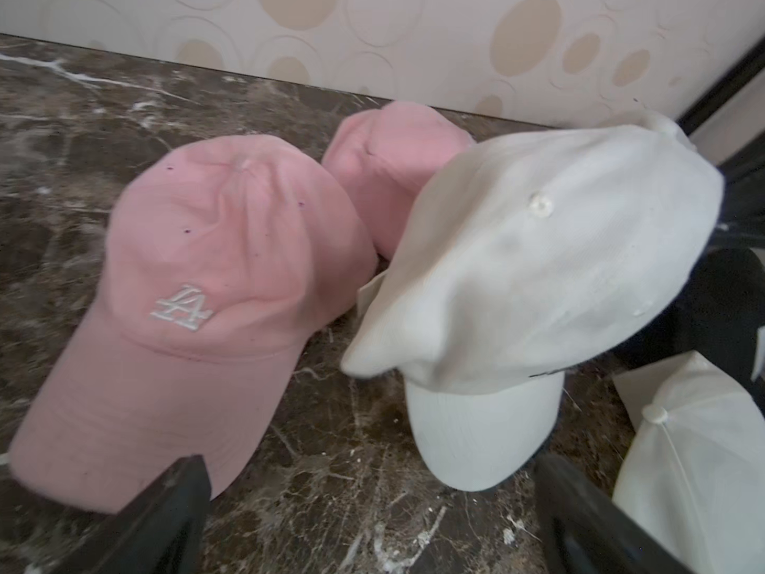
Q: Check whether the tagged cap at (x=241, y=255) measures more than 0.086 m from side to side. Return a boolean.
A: true
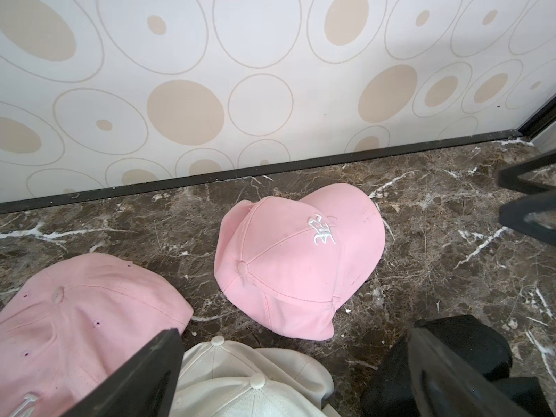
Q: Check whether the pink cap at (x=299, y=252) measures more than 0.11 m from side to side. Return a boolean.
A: true
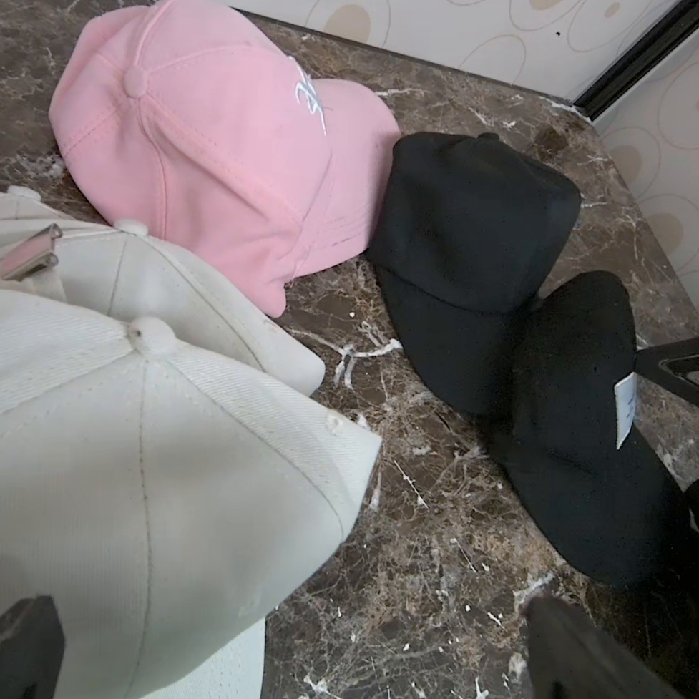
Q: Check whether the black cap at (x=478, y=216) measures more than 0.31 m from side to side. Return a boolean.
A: false
